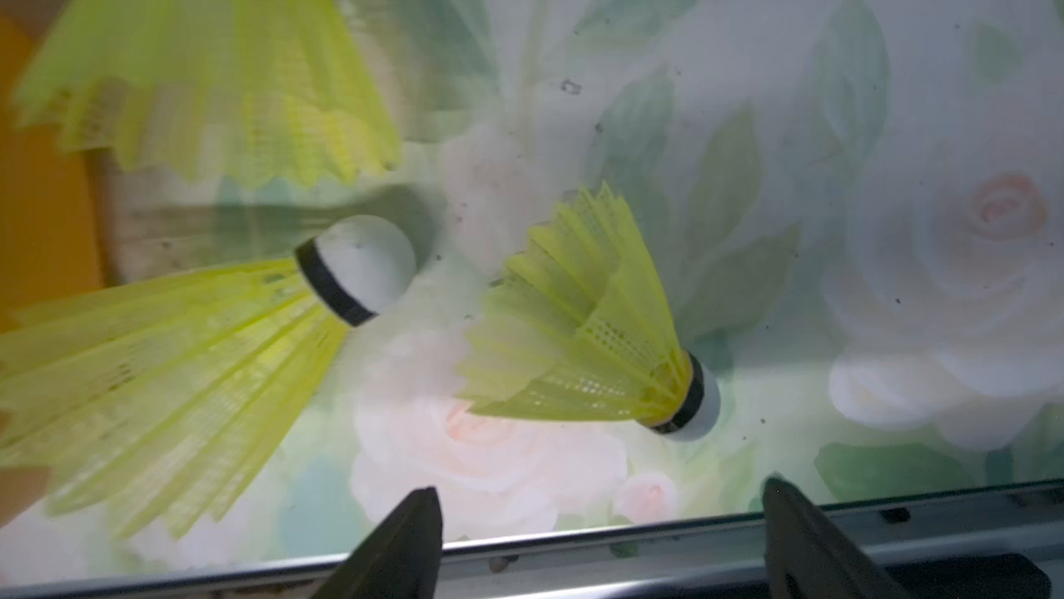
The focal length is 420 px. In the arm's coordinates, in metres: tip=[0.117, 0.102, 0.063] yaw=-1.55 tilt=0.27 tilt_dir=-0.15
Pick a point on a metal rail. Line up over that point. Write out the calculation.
Metal rail: pixel (924, 529)
Where the gripper would land: (581, 381)
Offset right in the image ≈ 0.142 m
Offset up in the image ≈ -0.064 m
Image right, in the arm's axes = (cos(yaw), sin(yaw)) = (cos(-1.55), sin(-1.55)) = (0.021, -1.000)
Image up, in the arm's axes = (-sin(yaw), cos(yaw)) = (1.000, 0.021)
Move = offset right × image right + offset up × image up = 0.142 × (0.021, -1.000) + (-0.064) × (1.000, 0.021) = (-0.061, -0.143) m
Goal = tip + move = (0.117, 0.102) + (-0.061, -0.143) = (0.056, -0.041) m
Length of the move = √((-0.061)² + (-0.143)²) = 0.155 m
Already lined up (within 0.02 m)? 0.155 ≥ 0.02, so no
